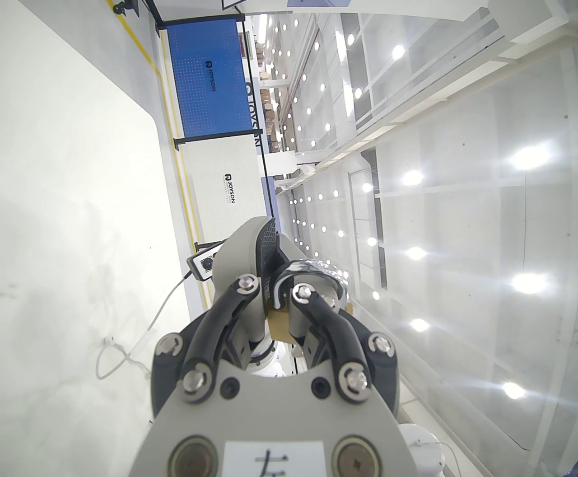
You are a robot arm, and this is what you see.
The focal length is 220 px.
camera depth of the point at (314, 204) = 10.24 metres.
the point at (185, 23) depth = 2.53 metres.
depth at the point at (287, 59) = 8.30 metres.
Distance (the point at (464, 170), the point at (314, 204)) = 5.71 metres.
the point at (495, 52)-to-point at (318, 119) depth gap = 4.74 metres.
